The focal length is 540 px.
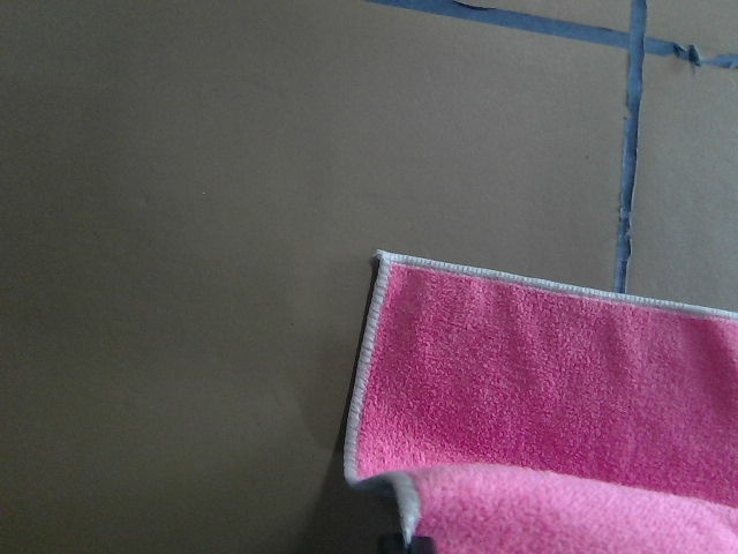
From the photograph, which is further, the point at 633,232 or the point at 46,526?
the point at 633,232

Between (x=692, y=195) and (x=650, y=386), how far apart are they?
0.373 feet

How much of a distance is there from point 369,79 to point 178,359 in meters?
0.181

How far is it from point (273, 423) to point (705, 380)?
235mm

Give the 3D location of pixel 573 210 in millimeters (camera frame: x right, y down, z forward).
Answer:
(114, -39, 301)

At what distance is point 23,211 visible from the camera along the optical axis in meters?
0.270

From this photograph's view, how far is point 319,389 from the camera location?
27.5 cm

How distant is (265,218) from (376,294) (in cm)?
7.1

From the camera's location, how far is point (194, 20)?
0.291m

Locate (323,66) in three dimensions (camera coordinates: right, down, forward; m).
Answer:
(-0.025, -0.117, 0.295)

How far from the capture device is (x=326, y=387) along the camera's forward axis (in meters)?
0.276

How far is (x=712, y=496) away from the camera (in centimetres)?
28.6

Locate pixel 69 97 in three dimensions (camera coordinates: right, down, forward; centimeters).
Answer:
(-15.6, -9.5, 27.9)

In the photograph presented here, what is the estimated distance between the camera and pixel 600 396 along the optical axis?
0.287 metres

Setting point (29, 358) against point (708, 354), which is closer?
point (29, 358)

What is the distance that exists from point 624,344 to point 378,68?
7.98 inches

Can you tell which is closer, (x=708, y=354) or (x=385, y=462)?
(x=385, y=462)

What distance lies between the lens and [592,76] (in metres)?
0.312

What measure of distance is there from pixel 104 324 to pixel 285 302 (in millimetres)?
90

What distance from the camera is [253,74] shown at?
11.43 inches

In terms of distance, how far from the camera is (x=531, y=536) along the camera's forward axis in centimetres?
17.5
